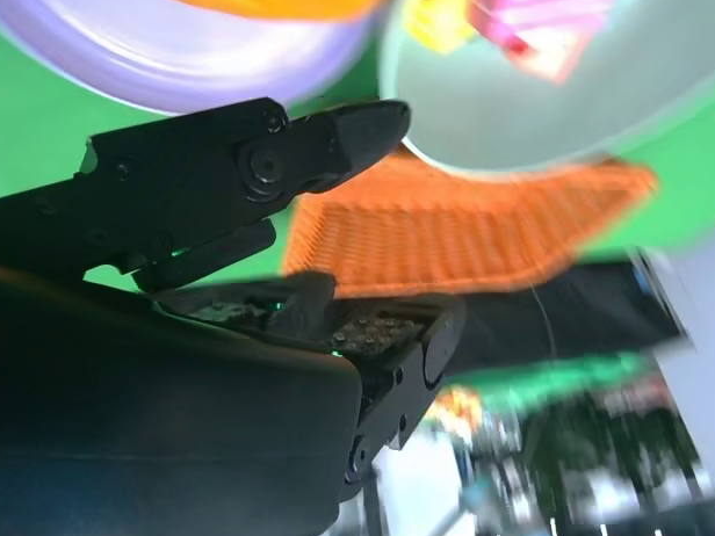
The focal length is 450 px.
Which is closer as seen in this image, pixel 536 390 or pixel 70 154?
pixel 70 154

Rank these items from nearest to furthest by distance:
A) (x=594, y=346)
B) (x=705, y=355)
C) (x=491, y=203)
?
1. (x=491, y=203)
2. (x=594, y=346)
3. (x=705, y=355)

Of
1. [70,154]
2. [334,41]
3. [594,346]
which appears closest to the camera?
[334,41]

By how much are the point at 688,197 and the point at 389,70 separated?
550 millimetres

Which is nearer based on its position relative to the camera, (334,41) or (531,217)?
(334,41)

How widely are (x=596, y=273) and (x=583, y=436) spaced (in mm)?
3287

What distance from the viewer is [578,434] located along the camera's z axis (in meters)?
3.753

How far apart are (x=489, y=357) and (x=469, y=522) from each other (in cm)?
85.6

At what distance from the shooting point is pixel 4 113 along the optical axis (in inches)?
11.26

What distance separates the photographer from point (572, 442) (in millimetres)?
3738

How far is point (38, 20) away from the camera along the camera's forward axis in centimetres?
23.3

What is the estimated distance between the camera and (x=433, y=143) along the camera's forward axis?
275 millimetres

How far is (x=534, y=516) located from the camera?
42.34 inches

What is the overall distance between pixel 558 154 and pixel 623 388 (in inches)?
116.47

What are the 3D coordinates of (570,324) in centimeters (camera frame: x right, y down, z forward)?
(49.2, 13.0, 102.8)

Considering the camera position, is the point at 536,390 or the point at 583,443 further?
the point at 583,443

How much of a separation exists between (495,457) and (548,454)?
10.118ft

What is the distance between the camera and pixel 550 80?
0.297 meters

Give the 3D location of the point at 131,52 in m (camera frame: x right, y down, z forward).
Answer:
(-0.128, -0.122, 0.255)

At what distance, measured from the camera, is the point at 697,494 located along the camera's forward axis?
362.4 centimetres

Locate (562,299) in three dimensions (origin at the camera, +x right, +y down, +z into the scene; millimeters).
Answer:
(486, 76, 1055)

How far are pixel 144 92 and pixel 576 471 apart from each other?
431.9 centimetres

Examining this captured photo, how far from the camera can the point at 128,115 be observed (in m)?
0.304
